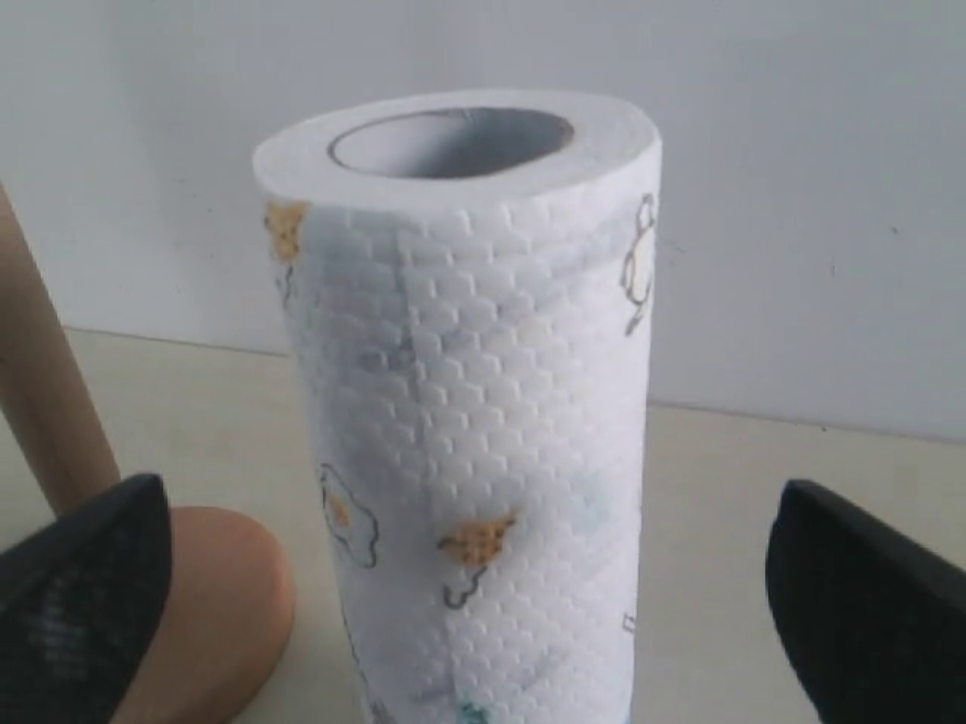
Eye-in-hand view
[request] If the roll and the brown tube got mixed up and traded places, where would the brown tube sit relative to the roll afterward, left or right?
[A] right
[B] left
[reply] [A] right
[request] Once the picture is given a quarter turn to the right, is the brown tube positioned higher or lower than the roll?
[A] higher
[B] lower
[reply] [A] higher
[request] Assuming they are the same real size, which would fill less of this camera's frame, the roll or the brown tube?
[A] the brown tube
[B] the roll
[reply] [A] the brown tube
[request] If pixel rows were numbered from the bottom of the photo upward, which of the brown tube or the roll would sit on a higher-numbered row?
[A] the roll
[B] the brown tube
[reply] [A] the roll
